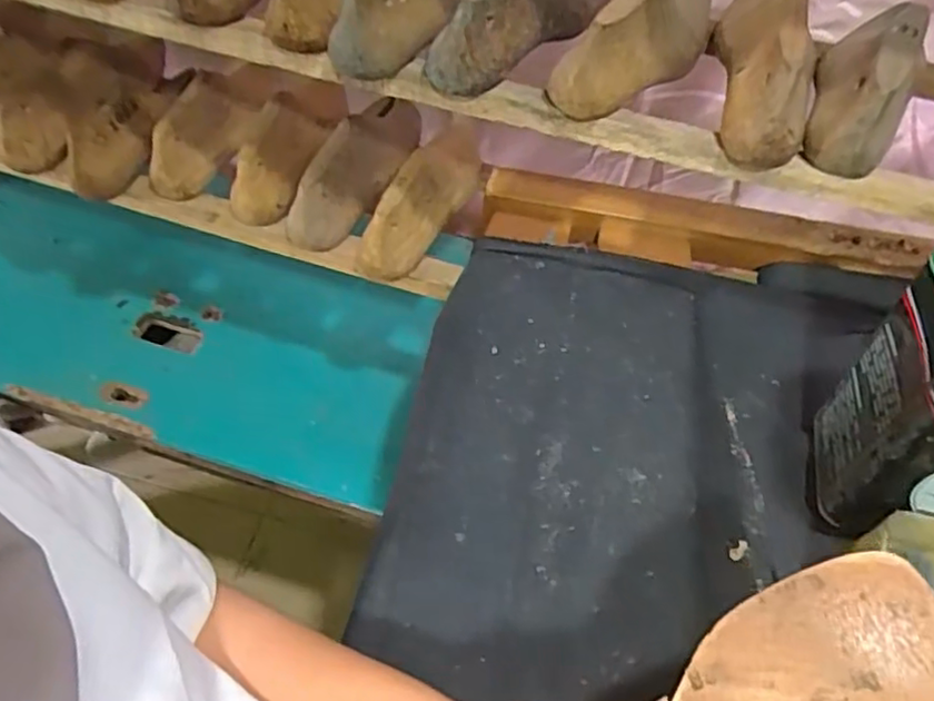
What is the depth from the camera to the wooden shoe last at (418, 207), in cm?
70.6
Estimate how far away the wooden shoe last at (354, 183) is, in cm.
72.1
